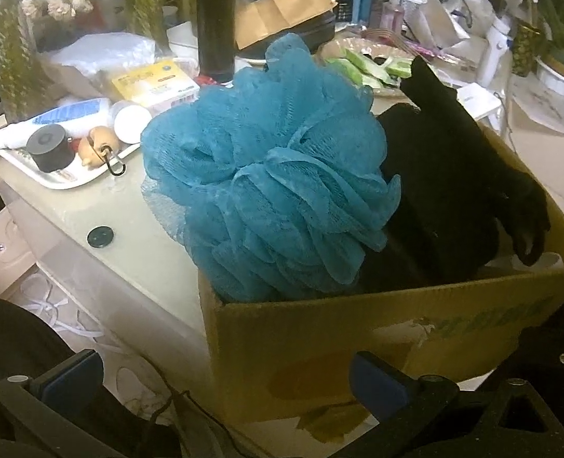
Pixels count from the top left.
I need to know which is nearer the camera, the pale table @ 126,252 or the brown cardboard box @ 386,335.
The brown cardboard box

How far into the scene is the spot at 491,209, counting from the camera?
203 mm

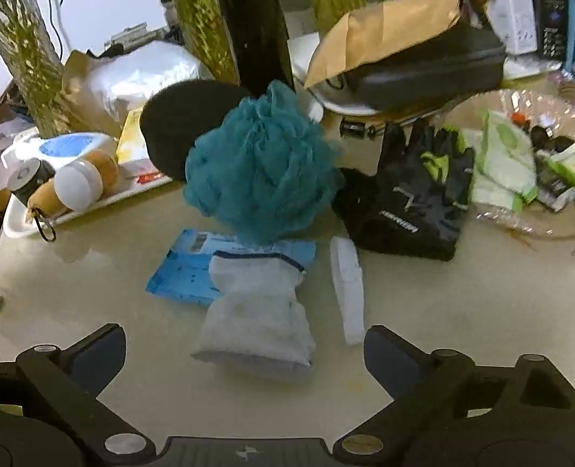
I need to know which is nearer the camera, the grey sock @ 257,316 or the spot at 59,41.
The grey sock @ 257,316

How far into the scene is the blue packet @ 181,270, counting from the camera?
335 mm

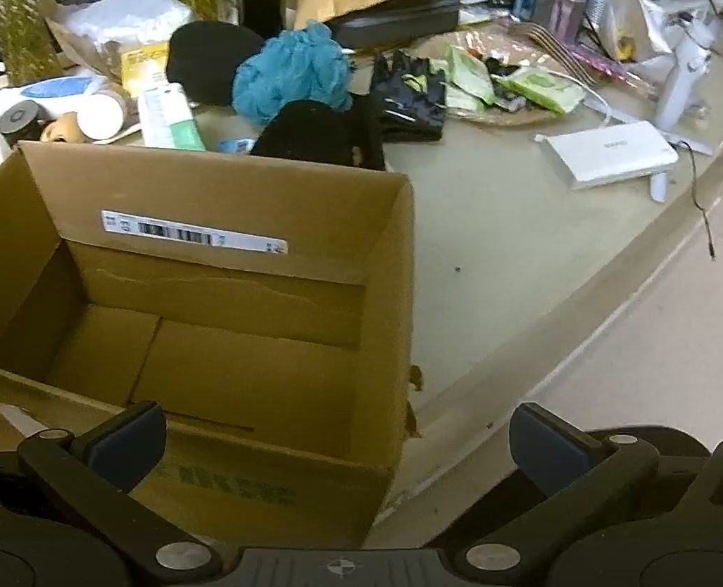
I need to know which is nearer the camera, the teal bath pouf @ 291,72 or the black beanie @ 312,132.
The black beanie

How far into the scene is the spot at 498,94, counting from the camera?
618 mm

